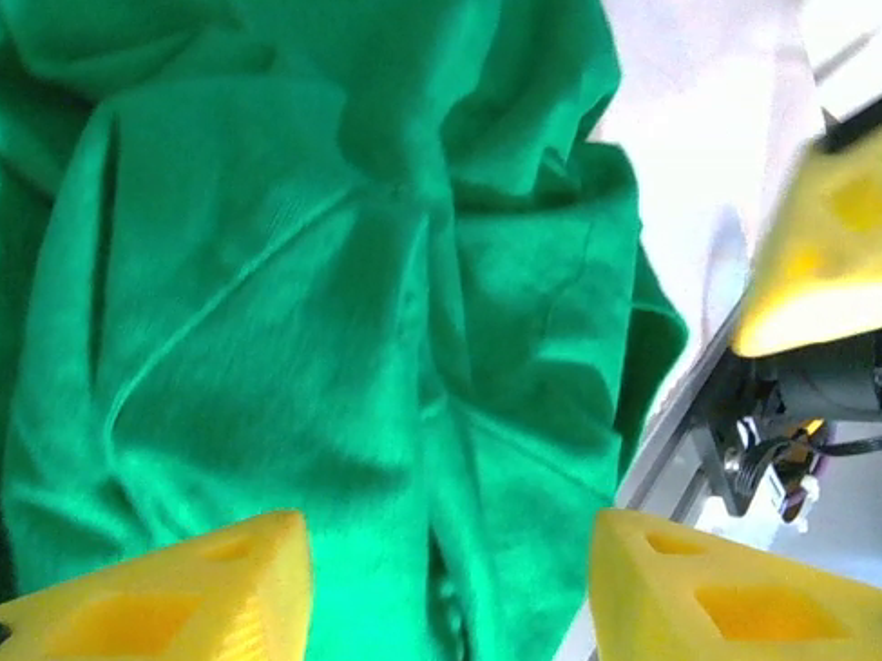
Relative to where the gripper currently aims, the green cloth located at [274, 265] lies 0.031 m to the left and 0.020 m up.
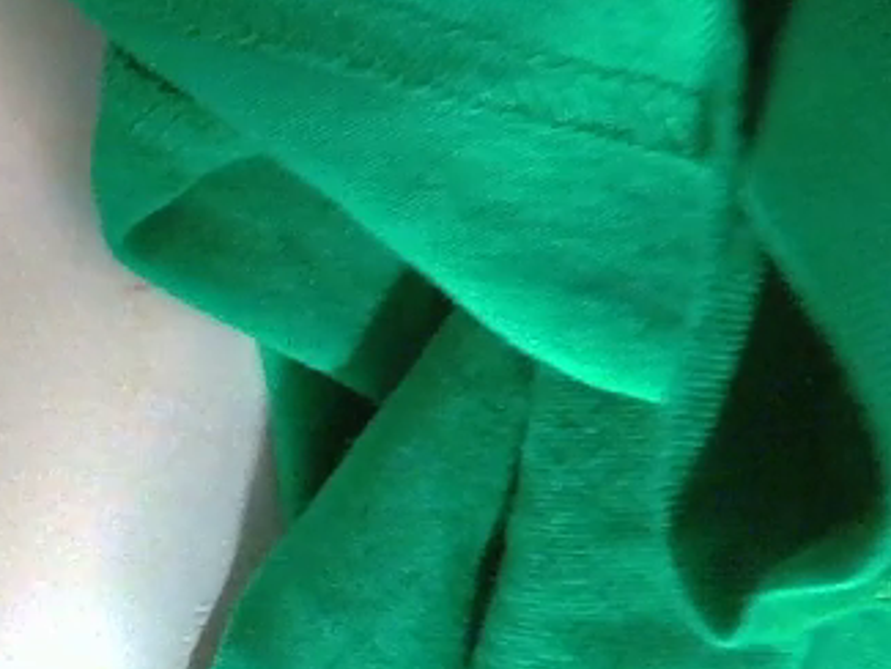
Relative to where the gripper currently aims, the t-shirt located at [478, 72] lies 0.006 m to the right and 0.038 m up.
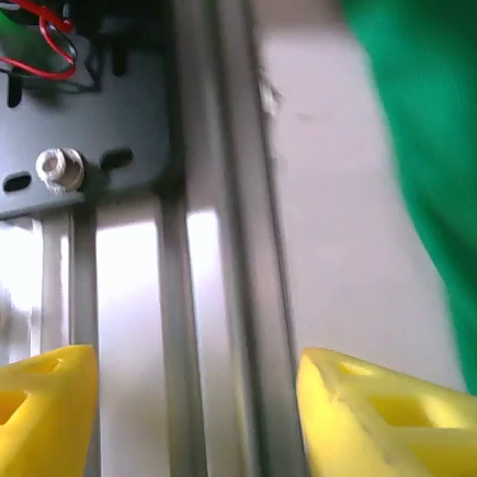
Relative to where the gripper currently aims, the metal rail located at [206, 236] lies 0.002 m to the right and 0.013 m up.
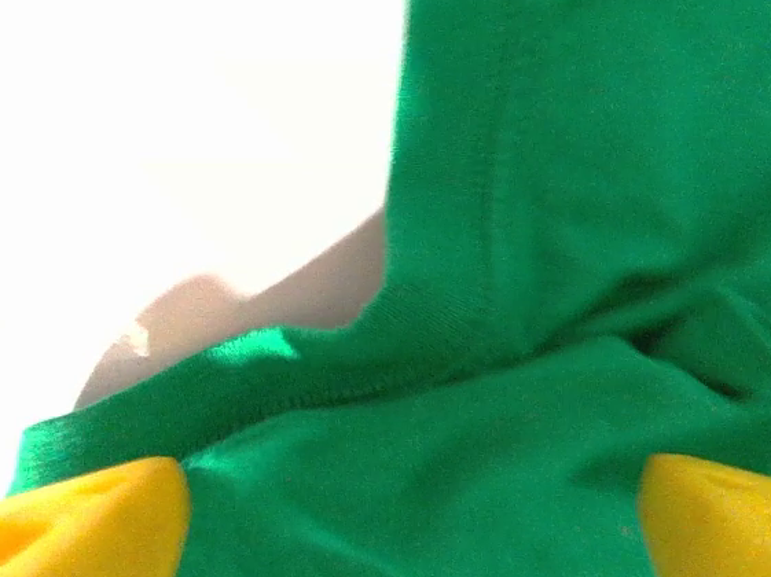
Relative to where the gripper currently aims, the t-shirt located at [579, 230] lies 0.034 m to the right and 0.034 m up.
